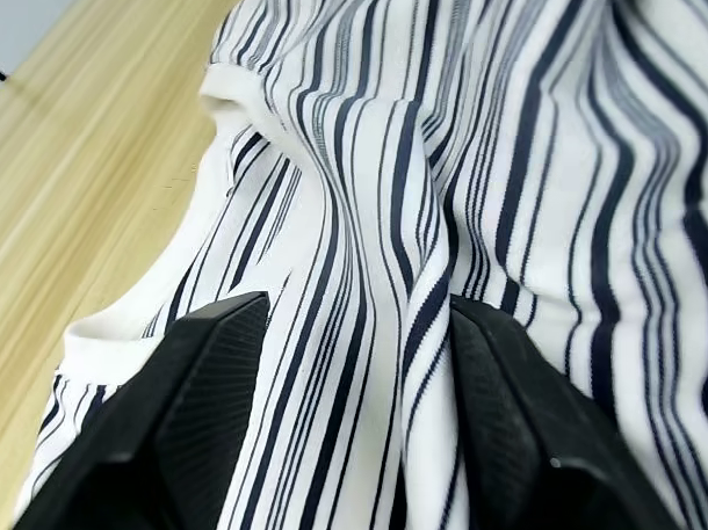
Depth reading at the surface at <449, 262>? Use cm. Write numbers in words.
eight centimetres
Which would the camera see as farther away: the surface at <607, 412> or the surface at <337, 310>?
the surface at <337, 310>
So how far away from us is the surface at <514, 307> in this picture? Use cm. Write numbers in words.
nine centimetres
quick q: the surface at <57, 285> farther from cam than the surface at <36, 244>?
no
